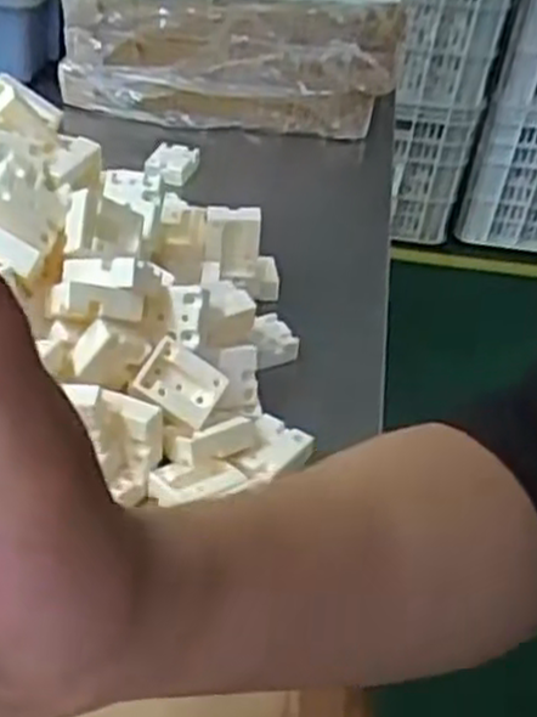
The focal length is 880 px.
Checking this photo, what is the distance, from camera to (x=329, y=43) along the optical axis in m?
0.68

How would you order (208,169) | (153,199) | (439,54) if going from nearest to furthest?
(153,199)
(208,169)
(439,54)

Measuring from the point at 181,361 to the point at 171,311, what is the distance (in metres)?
0.03

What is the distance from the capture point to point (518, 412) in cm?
32.1

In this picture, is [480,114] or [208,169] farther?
[480,114]

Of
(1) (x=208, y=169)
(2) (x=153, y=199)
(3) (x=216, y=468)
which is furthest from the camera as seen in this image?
(1) (x=208, y=169)

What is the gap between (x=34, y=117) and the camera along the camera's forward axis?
436mm

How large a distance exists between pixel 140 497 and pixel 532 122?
6.147 feet

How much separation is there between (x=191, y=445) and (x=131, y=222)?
0.357ft

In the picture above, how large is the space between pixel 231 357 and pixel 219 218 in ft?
0.31

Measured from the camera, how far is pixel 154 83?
2.308ft

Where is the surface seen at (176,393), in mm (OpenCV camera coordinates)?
(-42, 16, 395)

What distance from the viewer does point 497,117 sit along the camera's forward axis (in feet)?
6.76

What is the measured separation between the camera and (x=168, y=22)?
681 millimetres

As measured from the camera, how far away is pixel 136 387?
1.264 ft

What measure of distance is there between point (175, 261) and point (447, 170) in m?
1.74

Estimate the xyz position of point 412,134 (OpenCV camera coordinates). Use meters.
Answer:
(0.298, -0.468, 2.075)

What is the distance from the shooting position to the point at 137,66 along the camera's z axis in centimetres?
69.6

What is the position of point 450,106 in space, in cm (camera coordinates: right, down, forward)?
(36.9, -51.4, 204.4)

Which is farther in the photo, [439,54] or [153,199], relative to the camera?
[439,54]

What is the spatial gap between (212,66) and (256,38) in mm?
38

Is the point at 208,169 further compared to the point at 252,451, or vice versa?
the point at 208,169

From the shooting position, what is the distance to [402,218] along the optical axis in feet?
7.10
